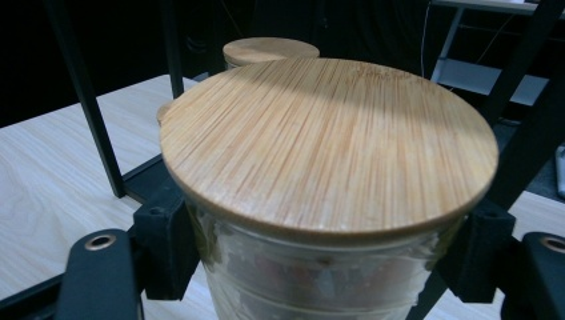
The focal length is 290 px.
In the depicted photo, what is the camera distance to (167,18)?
282 mm

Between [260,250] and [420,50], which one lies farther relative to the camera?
[420,50]

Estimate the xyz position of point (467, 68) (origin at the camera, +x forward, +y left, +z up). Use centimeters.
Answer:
(162.3, -104.5, 51.4)

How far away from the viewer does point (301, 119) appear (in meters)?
0.065

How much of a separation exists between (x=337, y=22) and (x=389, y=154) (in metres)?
2.031

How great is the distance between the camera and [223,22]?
158.8cm

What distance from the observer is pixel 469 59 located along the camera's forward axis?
1663 millimetres

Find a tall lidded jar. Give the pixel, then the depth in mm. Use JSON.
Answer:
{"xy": [271, 50], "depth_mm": 197}

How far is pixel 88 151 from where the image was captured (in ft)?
1.243

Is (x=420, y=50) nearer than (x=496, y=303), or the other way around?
(x=496, y=303)

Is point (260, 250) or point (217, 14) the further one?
point (217, 14)

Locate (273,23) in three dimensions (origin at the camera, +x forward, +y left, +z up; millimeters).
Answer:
(1640, 46, 774)

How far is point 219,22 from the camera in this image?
1558 mm

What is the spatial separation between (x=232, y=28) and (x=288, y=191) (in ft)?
5.948

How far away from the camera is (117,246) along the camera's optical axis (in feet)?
0.201

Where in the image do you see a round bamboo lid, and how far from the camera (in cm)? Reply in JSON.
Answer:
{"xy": [327, 140], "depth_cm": 5.8}

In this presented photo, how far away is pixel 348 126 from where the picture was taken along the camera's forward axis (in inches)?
2.47

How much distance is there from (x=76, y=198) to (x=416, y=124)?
35.5 centimetres

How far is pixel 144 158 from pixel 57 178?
0.095 metres
